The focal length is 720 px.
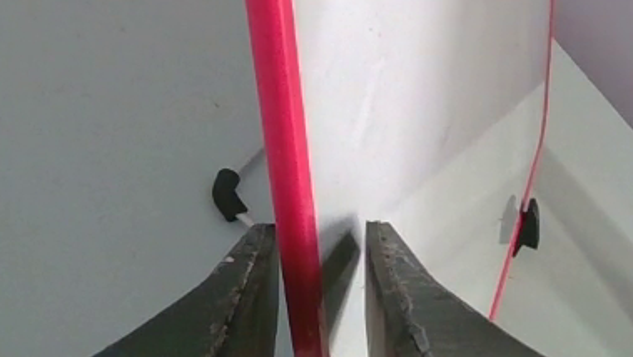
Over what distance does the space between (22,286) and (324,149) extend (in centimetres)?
17.1

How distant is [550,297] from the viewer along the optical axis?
0.46m

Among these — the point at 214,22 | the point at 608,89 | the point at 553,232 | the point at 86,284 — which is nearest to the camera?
the point at 86,284

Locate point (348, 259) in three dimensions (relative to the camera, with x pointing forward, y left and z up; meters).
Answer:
(0.148, -0.007, -0.016)

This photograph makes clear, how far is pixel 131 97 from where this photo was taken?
34.3 cm

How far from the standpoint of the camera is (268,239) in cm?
13.0

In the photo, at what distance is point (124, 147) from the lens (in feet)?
1.06

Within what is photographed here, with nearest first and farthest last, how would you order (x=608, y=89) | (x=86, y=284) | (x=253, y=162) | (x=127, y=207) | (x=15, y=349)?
1. (x=15, y=349)
2. (x=86, y=284)
3. (x=127, y=207)
4. (x=253, y=162)
5. (x=608, y=89)

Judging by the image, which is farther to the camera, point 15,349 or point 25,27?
point 25,27

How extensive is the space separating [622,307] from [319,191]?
451 millimetres

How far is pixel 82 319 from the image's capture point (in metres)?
0.26

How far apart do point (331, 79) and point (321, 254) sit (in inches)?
1.26

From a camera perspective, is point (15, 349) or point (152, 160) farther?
point (152, 160)

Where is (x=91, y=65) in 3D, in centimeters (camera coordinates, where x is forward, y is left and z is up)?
(33.9, 10.6, 5.3)

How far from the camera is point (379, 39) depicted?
0.504 feet

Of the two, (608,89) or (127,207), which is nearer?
(127,207)

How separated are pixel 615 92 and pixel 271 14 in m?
0.77

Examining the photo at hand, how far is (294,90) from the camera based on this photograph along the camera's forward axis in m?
0.12

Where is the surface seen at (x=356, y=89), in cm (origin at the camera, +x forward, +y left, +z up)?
(14.3, -0.8, 1.8)

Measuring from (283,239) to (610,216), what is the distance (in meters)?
0.53

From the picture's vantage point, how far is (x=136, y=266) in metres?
0.29

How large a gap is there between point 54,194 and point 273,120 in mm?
198

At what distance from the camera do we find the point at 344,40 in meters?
0.13
